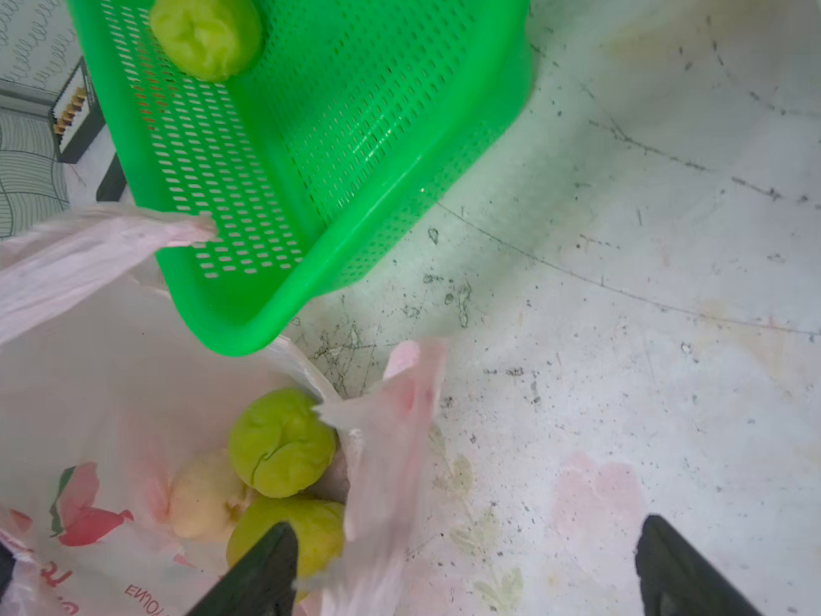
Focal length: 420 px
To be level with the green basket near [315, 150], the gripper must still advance 26.8 centimetres.
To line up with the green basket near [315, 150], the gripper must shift left.
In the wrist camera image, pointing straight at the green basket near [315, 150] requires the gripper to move up.
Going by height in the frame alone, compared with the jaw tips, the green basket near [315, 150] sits higher.
